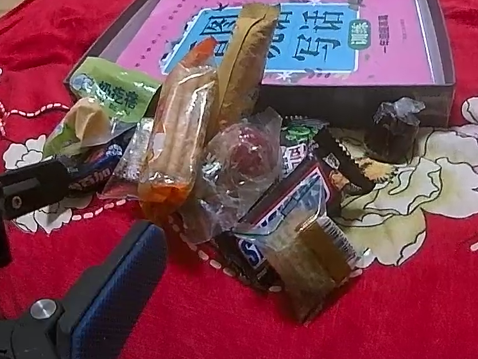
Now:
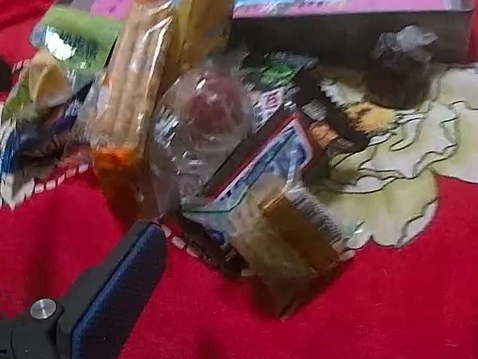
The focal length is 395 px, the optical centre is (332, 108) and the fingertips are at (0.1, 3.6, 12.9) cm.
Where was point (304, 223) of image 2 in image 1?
[329, 244]
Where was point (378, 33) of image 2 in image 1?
[379, 102]
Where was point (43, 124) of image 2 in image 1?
[84, 161]
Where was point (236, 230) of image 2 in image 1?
[276, 248]
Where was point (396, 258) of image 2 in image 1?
[395, 274]
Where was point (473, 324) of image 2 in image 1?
[461, 329]
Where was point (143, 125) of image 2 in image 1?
[194, 167]
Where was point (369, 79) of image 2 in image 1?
[370, 139]
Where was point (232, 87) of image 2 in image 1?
[267, 140]
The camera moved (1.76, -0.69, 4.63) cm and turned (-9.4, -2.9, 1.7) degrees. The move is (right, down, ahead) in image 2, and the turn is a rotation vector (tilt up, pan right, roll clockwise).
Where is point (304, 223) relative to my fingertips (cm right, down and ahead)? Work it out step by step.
Match in image 1: (329, 244)
Lens distortion: small
With the camera's turn undone = (329, 244) rotated by (9.4, 2.9, -1.7) degrees = (352, 175)
Shift in x = 352 - 304 = 48 px
Pixels from centre = 352 - 332 = 20 px
Depth = (focal length * move right - pixels from centre * move ahead) / shift = (395 * 1.76 - 20 * 4.63) / 48 = (695.2 - 92.6) / 48 = 602.6 / 48 = 12.6 cm
Right of the camera ≈ -0.9 cm
Down from the camera ≈ 3.8 cm
From the fingertips = (right, down, depth) - fingertips = (-0.9, 3.8, 12.6) - (0.1, 3.6, 12.9) = (-1.0, 0.2, -0.3) cm
Between the fingers? yes
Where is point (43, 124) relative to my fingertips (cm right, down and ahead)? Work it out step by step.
Match in image 1: (84, 161)
Lens distortion: too large to triangulate
Depth ≈ 18.5 cm
Right of the camera ≈ -16.8 cm
Down from the camera ≈ 0.9 cm
From the fingertips = (right, down, depth) - fingertips = (-16.8, 0.9, 18.5) - (0.1, 3.6, 12.9) = (-16.9, -2.7, 5.6) cm
Between the fingers? no
